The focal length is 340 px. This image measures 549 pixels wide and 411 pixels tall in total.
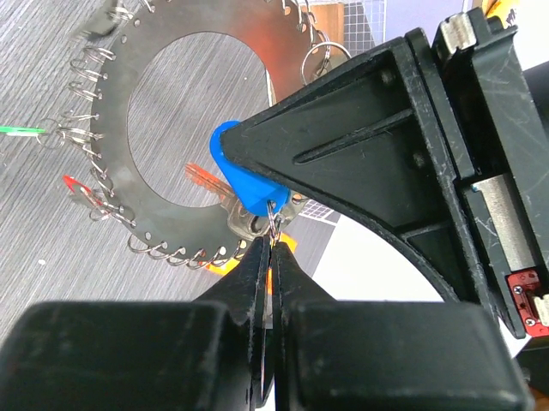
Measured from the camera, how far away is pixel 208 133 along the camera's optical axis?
0.409 meters

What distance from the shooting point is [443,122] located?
3.98 inches

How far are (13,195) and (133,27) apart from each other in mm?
189

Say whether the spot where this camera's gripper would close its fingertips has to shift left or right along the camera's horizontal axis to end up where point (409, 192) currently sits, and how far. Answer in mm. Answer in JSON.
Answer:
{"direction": "right", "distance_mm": 50}

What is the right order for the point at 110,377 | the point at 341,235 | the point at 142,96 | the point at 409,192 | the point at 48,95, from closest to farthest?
the point at 110,377 → the point at 409,192 → the point at 48,95 → the point at 142,96 → the point at 341,235

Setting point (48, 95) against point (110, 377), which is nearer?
point (110, 377)

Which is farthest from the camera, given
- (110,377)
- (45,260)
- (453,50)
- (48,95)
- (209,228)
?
(45,260)

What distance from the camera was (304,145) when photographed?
0.132 meters

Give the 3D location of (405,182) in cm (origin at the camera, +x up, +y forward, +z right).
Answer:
(0.8, 11.9, 4.6)

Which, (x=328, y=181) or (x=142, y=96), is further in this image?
(x=142, y=96)

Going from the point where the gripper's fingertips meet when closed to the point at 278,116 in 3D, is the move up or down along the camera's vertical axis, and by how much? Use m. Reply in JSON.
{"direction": "up", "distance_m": 0.054}

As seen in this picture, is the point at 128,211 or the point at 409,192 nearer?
the point at 409,192

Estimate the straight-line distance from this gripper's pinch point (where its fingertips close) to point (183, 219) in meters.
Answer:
0.050

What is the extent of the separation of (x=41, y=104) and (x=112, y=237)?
5.52 inches

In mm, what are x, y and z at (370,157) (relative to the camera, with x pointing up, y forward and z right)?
(17, 123, 34)

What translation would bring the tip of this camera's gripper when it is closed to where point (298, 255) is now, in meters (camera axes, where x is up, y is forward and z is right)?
(-0.080, 0.506, 0.048)

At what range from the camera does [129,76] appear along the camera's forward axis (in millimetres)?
178

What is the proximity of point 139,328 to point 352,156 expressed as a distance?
0.106 m

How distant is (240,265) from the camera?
0.348ft

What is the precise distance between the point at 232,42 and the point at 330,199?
1.121ft

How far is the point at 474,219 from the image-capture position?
9.9 cm

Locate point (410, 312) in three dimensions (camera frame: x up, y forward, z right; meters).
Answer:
(-0.011, 0.034, 0.014)

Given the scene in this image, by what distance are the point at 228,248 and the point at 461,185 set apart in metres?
0.104

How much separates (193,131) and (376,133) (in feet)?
1.013

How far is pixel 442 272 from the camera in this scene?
0.113m

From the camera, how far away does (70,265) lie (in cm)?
32.0

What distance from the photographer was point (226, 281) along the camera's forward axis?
9.4cm
